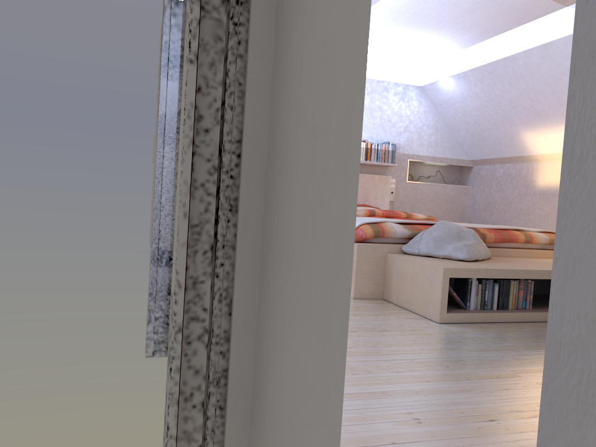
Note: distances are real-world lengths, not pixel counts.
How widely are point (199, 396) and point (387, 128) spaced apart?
598cm

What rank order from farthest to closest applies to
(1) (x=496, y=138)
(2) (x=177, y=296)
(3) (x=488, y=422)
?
1. (1) (x=496, y=138)
2. (3) (x=488, y=422)
3. (2) (x=177, y=296)

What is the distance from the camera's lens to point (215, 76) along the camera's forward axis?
1.04 meters

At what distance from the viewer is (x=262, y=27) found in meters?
1.04

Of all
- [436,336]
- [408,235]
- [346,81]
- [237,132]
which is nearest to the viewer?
[346,81]

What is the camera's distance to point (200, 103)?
1.04 m

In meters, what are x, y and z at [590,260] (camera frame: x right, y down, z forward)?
(0.41, 0.05, 0.73)

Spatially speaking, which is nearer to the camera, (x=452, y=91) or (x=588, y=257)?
(x=588, y=257)

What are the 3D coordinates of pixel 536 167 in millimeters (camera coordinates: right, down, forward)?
(2784, -649, 6029)

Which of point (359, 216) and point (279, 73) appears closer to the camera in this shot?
point (279, 73)

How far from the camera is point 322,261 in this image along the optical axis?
738 millimetres

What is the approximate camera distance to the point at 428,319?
2.88m

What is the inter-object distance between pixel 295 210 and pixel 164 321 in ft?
4.06

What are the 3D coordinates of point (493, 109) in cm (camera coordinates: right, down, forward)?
(227, -132, 597)

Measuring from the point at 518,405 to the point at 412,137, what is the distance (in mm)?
5461

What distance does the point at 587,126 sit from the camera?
74cm

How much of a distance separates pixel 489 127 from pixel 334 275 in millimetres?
6149

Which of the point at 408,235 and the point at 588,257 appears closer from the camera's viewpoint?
the point at 588,257

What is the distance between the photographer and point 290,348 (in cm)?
86

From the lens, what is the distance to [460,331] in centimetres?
264

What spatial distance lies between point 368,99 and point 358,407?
5.47 metres

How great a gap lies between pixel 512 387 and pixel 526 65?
4218mm

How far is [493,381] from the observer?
1.90m
